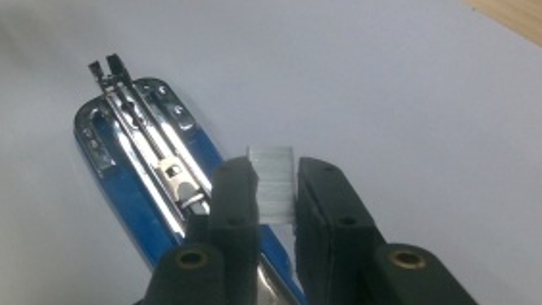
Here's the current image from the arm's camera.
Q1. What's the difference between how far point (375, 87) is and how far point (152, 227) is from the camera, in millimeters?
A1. 67

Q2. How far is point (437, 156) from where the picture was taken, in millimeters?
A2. 214

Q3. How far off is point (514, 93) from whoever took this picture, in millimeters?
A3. 241

